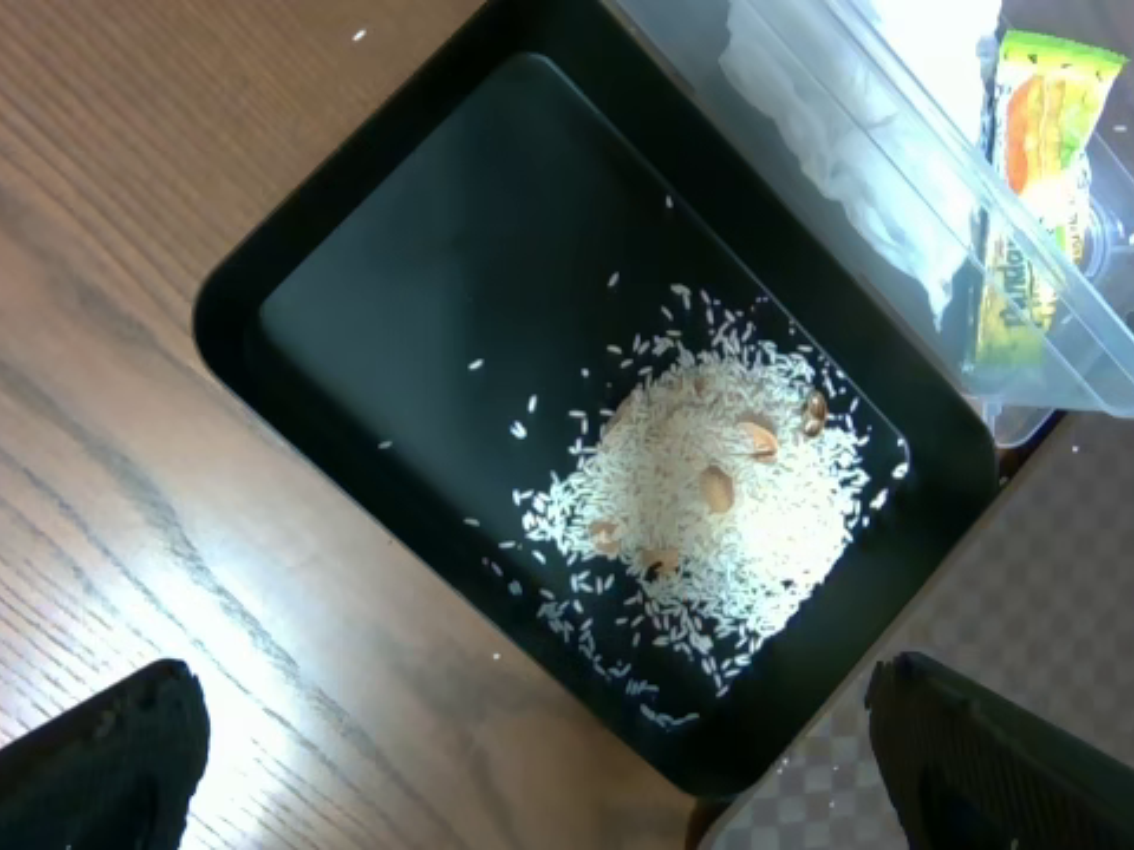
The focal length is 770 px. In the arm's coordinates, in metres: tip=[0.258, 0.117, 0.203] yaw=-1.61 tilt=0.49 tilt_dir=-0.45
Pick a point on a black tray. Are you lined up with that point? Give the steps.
Black tray: pixel (428, 263)
Going straight down, the gripper lands at: (418, 505)
Offset right in the image: about 0.003 m
Offset up in the image: about 0.095 m
Image right, in the arm's axes = (cos(yaw), sin(yaw)) = (cos(-1.61), sin(-1.61)) = (-0.039, -0.999)
Image up, in the arm's axes = (-sin(yaw), cos(yaw)) = (0.999, -0.039)
Move = offset right * image right + offset up * image up = 0.003 * (-0.039, -0.999) + 0.095 * (0.999, -0.039) = (0.095, -0.007) m
Target = tip + move = (0.258, 0.117) + (0.095, -0.007) = (0.353, 0.110) m
Distance to move = sqrt(0.095^2 + (-0.007)^2) = 0.095 m
Lined up (within 0.02 m)? 0.095 >= 0.02, so no
